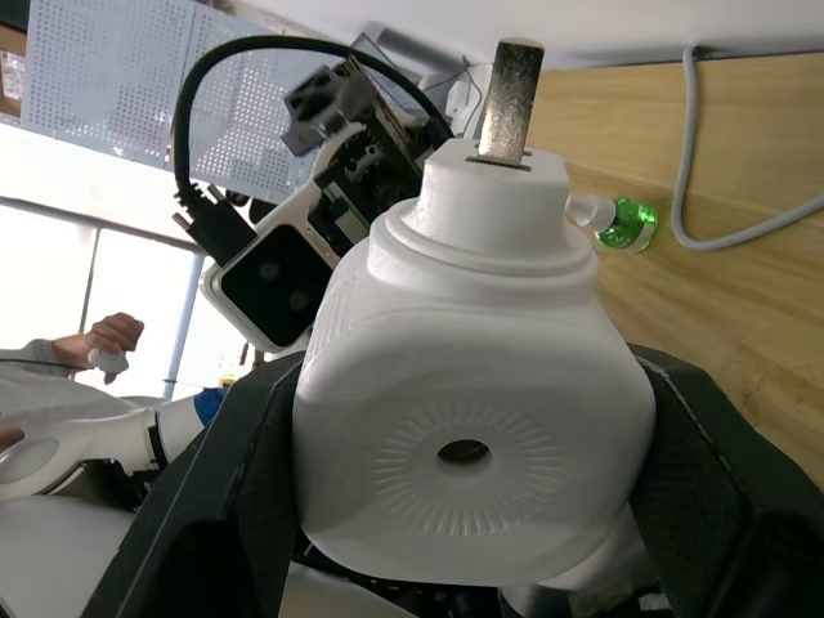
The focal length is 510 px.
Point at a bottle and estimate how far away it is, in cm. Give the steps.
Location: (622, 222)
Opposite edges: (577, 222), (657, 225)
Apparent size = √((657 − 577)² + (225 − 222)²) = 80 px
Actual size ≈ 6.2 cm
Depth = focal length × actual size / apparent size = 510 × 6.2 / 80 = 39.5 cm
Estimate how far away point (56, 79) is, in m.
1.058
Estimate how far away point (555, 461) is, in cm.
7.9
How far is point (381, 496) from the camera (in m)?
0.083
